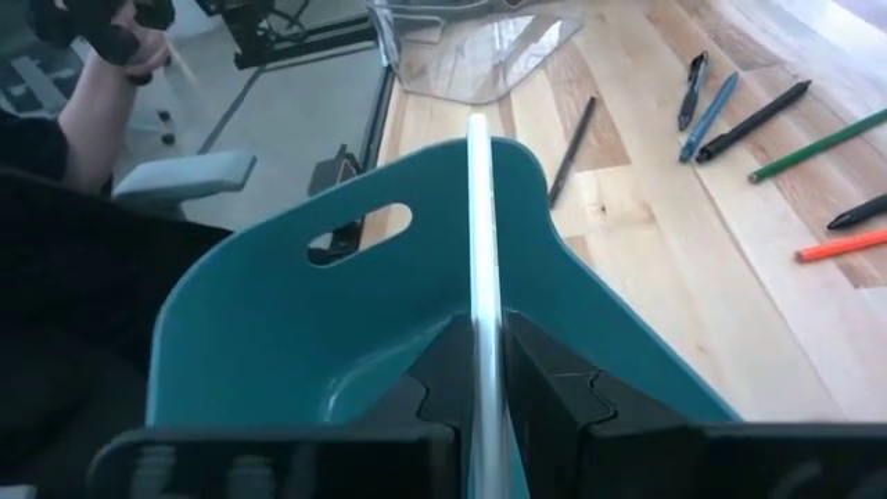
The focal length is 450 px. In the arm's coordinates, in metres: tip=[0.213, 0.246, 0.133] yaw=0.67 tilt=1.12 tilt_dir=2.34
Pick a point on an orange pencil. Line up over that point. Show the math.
Orange pencil: at (846, 244)
Going straight down, the gripper lands at: (488, 326)
Offset right in the picture ≈ 0.211 m
Offset up in the picture ≈ 0.130 m
Picture right, in the arm's axes = (cos(yaw), sin(yaw)) = (cos(0.67), sin(0.67)) = (0.784, 0.621)
Picture up, in the arm's axes = (-sin(yaw), cos(yaw)) = (-0.621, 0.784)
Move = offset right × picture right + offset up × picture up = 0.211 × (0.784, 0.621) + 0.130 × (-0.621, 0.784) = (0.085, 0.233) m
New position = tip + move = (0.213, 0.246) + (0.085, 0.233) = (0.298, 0.479) m
Distance to move = √(0.085² + 0.233²) = 0.248 m
Lined up to begin with (within 0.02 m)? 0.248 ≥ 0.02, so no
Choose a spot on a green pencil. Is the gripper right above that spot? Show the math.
Green pencil: at (864, 125)
Going straight down, the gripper lands at: (488, 326)
Offset right in the picture ≈ 0.286 m
Offset up in the picture ≈ 0.245 m
Picture right, in the arm's axes = (cos(yaw), sin(yaw)) = (cos(0.67), sin(0.67)) = (0.784, 0.621)
Picture up, in the arm's axes = (-sin(yaw), cos(yaw)) = (-0.621, 0.784)
Move = offset right × picture right + offset up × picture up = 0.286 × (0.784, 0.621) + 0.245 × (-0.621, 0.784) = (0.072, 0.370) m
New position = tip + move = (0.213, 0.246) + (0.072, 0.370) = (0.285, 0.616) m
Distance to move = √(0.072² + 0.370²) = 0.377 m
Lined up (within 0.02 m)? 0.377 ≥ 0.02, so no
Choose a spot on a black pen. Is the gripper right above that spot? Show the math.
Black pen: at (851, 214)
Going straight down, the gripper lands at: (488, 326)
Offset right in the picture ≈ 0.226 m
Offset up in the picture ≈ 0.154 m
Picture right, in the arm's axes = (cos(yaw), sin(yaw)) = (cos(0.67), sin(0.67)) = (0.784, 0.621)
Picture up, in the arm's axes = (-sin(yaw), cos(yaw)) = (-0.621, 0.784)
Move = offset right × picture right + offset up × picture up = 0.226 × (0.784, 0.621) + 0.154 × (-0.621, 0.784) = (0.082, 0.261) m
New position = tip + move = (0.213, 0.246) + (0.082, 0.261) = (0.295, 0.507) m
Distance to move = √(0.082² + 0.261²) = 0.274 m
Lined up (within 0.02 m)? 0.274 ≥ 0.02, so no
